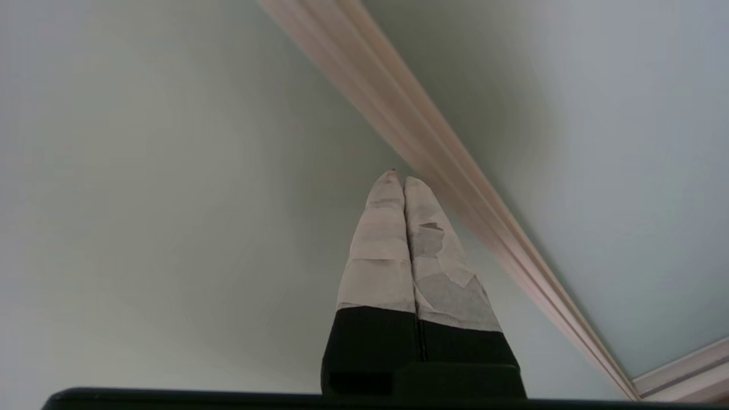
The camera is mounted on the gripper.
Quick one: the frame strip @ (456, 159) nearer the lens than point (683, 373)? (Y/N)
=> Y
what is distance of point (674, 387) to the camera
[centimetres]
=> Approximately 54.2 cm
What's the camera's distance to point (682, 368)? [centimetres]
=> Approximately 51.1 cm
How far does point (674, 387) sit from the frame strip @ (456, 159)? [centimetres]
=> Approximately 59.7 cm
